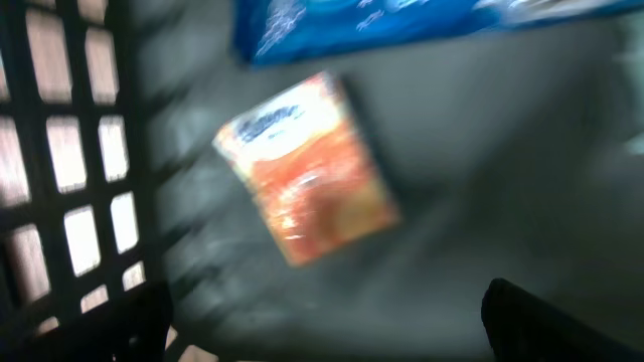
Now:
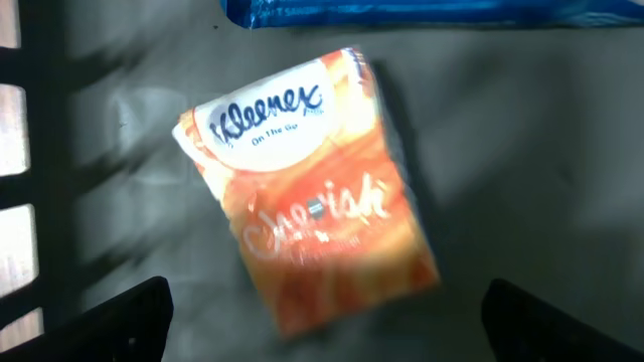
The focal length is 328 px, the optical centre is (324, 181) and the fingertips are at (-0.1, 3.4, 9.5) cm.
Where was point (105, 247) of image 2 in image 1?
[174, 222]
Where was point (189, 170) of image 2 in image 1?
[223, 166]
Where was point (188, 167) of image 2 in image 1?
[222, 164]
